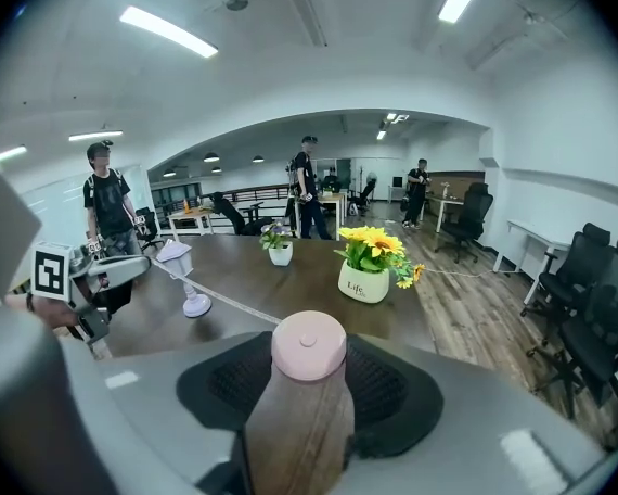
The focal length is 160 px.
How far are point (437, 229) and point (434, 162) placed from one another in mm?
2172

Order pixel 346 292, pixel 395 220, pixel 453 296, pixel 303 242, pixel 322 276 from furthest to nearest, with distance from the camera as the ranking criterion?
pixel 395 220 > pixel 453 296 > pixel 303 242 > pixel 322 276 > pixel 346 292

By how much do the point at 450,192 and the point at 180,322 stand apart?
4955 mm

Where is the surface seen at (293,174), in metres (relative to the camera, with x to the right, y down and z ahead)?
(-0.215, -1.004, 2.124)

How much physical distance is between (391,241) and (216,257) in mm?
679

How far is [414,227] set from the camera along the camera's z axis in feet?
11.05

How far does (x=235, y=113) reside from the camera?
2350 millimetres

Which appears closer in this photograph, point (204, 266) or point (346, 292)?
point (346, 292)

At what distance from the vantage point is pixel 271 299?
40.1 cm

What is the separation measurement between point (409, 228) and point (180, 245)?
12.980 ft

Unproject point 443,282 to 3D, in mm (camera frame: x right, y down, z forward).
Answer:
(1532, 391, 1511)

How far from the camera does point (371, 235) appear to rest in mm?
366

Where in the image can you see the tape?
[232,302]

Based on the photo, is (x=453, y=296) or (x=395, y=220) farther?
(x=395, y=220)

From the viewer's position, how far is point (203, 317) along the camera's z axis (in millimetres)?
336

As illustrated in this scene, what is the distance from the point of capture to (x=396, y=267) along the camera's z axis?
330 millimetres

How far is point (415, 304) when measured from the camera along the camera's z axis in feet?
1.11

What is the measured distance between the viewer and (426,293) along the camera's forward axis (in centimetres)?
139.5
